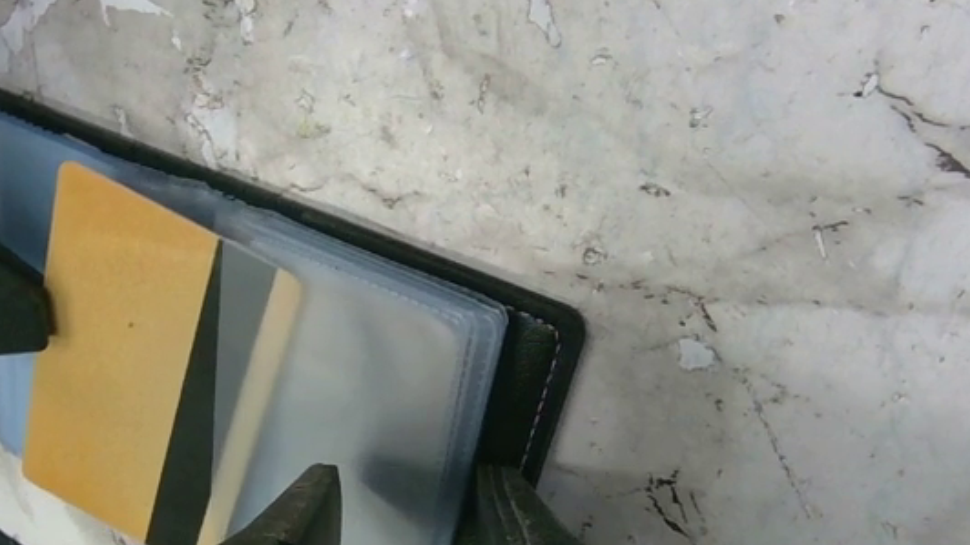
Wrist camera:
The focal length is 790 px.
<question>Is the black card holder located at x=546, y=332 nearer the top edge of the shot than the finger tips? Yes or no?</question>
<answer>Yes</answer>
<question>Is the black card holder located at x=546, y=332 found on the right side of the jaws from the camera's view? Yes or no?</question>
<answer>Yes</answer>
